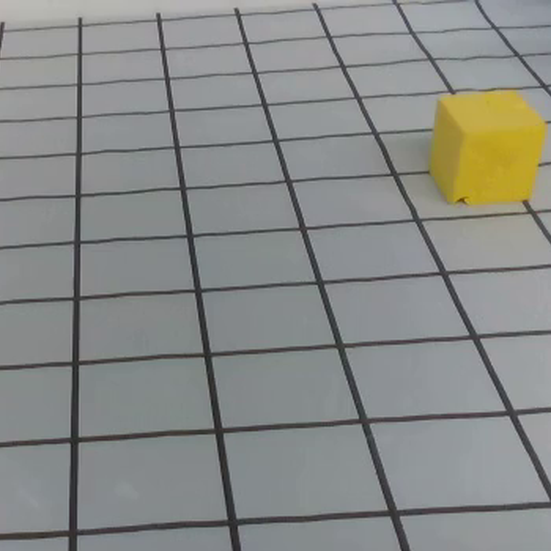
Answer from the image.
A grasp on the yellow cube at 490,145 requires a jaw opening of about 0.050 meters.
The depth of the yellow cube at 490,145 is 0.428 meters.
